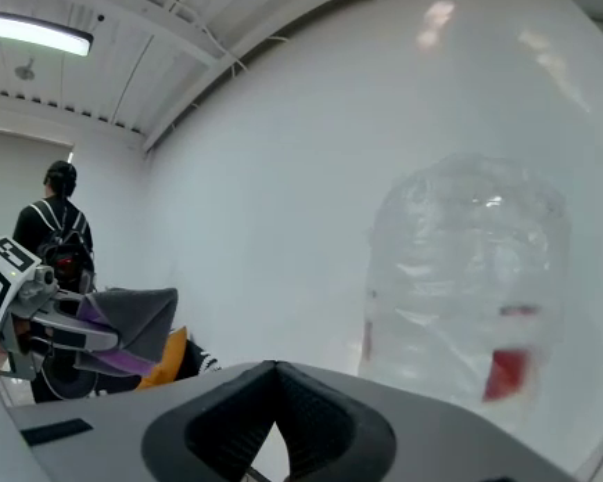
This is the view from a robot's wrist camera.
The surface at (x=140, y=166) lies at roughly 8 ft from the camera.
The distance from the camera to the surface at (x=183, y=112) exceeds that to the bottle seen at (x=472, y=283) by 5 ft.
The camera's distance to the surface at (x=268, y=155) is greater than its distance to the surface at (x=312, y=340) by 1 ft.
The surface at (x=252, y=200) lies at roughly 3 ft from the camera.
